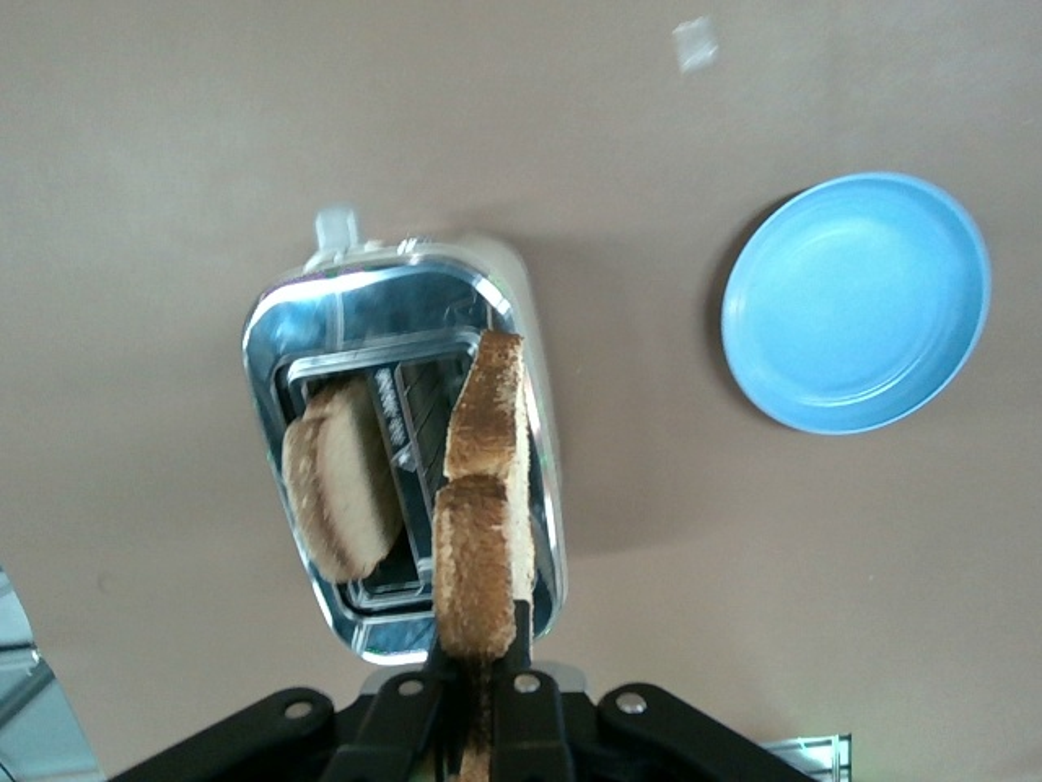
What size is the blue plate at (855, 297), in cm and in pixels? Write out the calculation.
Real span ≈ 20.0 cm
Edges: (723, 303), (987, 303)
Span in pixels = 987 − 723 = 264 px
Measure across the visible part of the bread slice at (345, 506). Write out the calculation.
Real span ≈ 10.1 cm
Edges: (317, 394), (363, 578)
Span in pixels = √((363 − 317)² + (578 − 394)²) = 190 px
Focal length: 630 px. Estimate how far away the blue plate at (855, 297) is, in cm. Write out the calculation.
Distance from the camera = focal length × real span ÷ span in pixels = 630 × 20.0 ÷ 264 = 47.7 cm
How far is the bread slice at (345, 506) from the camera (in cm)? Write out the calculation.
Distance from the camera = focal length × real span ÷ span in pixels = 630 × 10.1 ÷ 190 = 33.5 cm
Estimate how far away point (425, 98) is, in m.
0.46
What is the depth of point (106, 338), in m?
0.52
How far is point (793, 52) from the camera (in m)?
0.45
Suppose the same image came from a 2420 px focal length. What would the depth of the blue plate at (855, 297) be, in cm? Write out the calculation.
Distance from the camera = focal length × real span ÷ span in pixels = 2420 × 20.0 ÷ 264 = 183.3 cm
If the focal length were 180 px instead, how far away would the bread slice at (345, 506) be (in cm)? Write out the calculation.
Distance from the camera = focal length × real span ÷ span in pixels = 180 × 10.1 ÷ 190 = 9.6 cm
